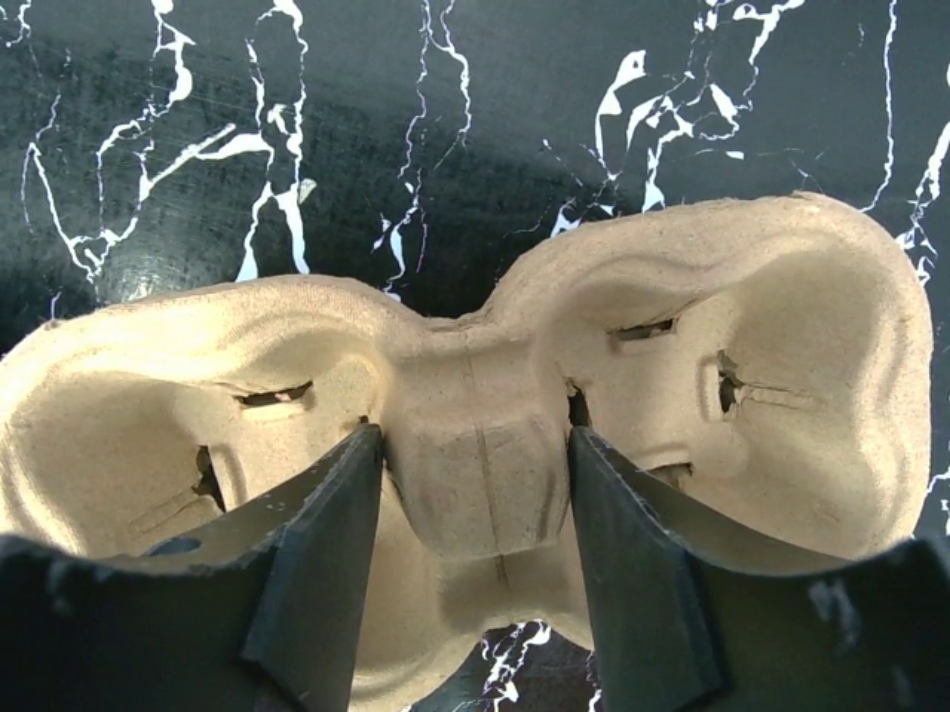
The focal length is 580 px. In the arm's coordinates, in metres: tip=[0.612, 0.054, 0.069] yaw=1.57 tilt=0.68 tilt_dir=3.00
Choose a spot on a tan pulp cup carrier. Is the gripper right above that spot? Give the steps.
Tan pulp cup carrier: at (744, 341)
Spot straight below the gripper: (473, 437)
Gap right in the picture: about 0.081 m
Gap up in the picture: about 0.020 m
Picture right, in the arm's axes = (cos(yaw), sin(yaw)) = (cos(1.57), sin(1.57)) = (0.001, 1.000)
Picture up, in the arm's axes = (-sin(yaw), cos(yaw)) = (-1.000, 0.001)
Move = gap right * picture right + gap up * picture up = 0.081 * (0.001, 1.000) + 0.020 * (-1.000, 0.001) = (-0.020, 0.081) m
Goal = tip + move = (0.612, 0.054) + (-0.020, 0.081) = (0.592, 0.135) m
Distance to move = sqrt((-0.020)^2 + 0.081^2) = 0.083 m
Lined up (within 0.02 m)? 0.083 >= 0.02, so no
